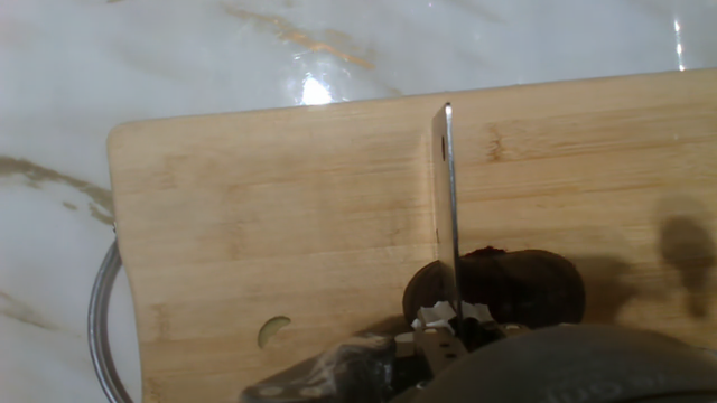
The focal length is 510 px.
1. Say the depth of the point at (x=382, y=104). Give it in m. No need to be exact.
Roughly 0.27 m.
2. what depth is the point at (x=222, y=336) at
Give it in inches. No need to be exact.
Roughly 11 in.
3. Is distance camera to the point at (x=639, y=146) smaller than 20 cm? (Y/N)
N.
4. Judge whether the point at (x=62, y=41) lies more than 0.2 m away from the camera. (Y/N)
Y.
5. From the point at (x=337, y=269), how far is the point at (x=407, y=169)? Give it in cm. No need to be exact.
Roughly 6 cm.
